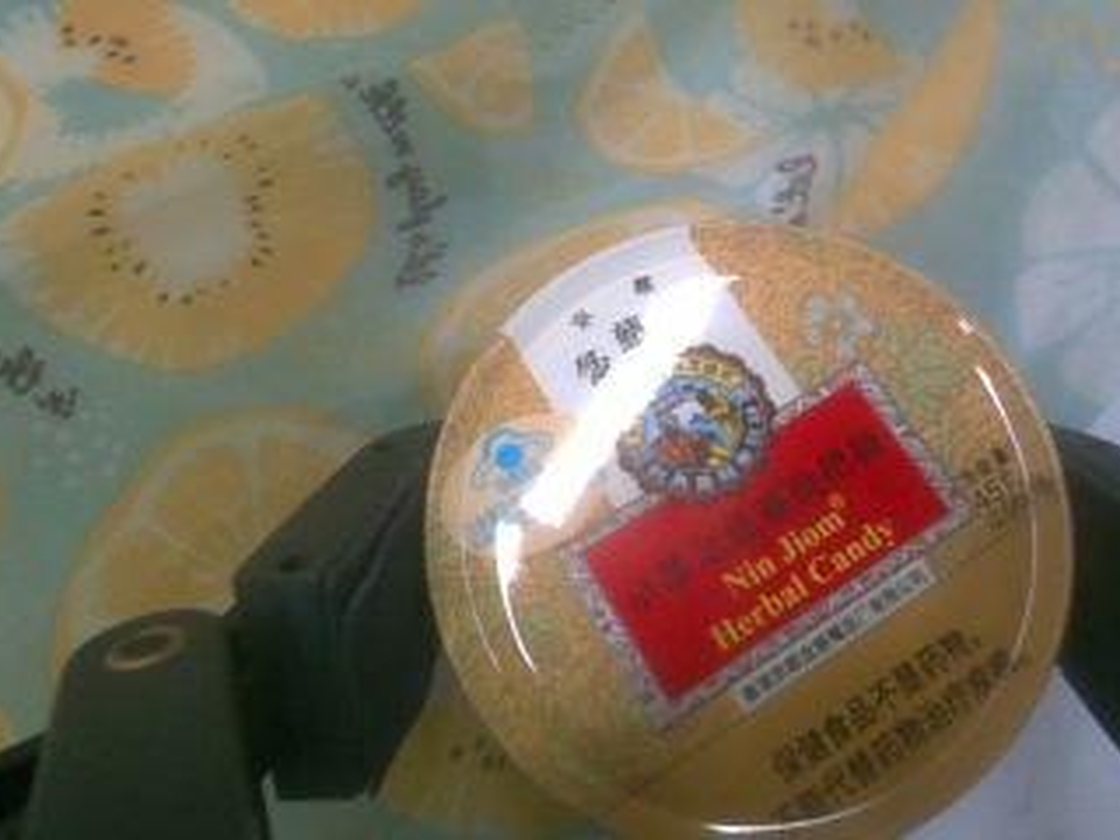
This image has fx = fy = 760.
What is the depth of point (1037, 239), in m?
0.129
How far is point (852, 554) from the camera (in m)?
0.072
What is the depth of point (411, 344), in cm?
11.2
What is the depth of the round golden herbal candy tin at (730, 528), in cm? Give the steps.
Actual size ~ 6.1 cm
Opposite edges: (428, 524), (1069, 534)
Size in the image = sqrt((1069 - 428)**2 + (534 - 524)**2) = 641 px
Distance = focal length * actual size / size in the image = 760 * 6.1 / 641 = 7.2 cm
